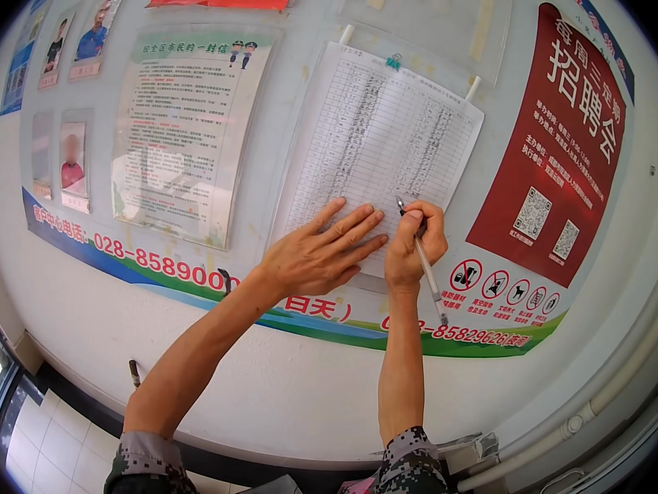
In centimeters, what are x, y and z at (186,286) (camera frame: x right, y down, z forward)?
(-23.7, 6.5, 36.9)

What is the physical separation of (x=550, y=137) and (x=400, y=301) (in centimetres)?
36.9

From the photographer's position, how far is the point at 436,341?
44.4 cm

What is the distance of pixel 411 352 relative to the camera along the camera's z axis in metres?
0.314

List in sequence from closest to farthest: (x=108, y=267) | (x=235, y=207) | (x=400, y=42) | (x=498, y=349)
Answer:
(x=400, y=42) < (x=235, y=207) < (x=108, y=267) < (x=498, y=349)

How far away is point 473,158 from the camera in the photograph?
0.282 m

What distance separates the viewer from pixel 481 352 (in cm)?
47.7

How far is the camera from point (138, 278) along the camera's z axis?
1.196ft

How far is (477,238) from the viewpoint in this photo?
1.126 feet

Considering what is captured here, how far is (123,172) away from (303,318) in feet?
1.207

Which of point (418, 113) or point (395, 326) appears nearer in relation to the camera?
point (418, 113)

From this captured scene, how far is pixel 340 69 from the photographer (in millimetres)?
227

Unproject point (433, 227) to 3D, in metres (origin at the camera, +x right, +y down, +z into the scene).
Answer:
(0.115, -0.021, 0.260)

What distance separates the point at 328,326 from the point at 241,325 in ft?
0.584

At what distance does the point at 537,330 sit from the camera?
0.457 metres

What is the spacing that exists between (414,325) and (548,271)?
1.171ft

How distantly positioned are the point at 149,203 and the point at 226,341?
0.222 m

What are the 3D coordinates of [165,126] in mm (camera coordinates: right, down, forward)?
(-206, -154, 244)

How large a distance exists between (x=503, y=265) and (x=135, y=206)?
60.8 cm

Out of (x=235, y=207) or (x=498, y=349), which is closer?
(x=235, y=207)

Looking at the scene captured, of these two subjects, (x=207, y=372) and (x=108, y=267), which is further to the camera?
(x=108, y=267)

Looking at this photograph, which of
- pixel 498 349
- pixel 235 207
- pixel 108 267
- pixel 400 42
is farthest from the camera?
pixel 498 349

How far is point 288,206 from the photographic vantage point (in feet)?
1.005
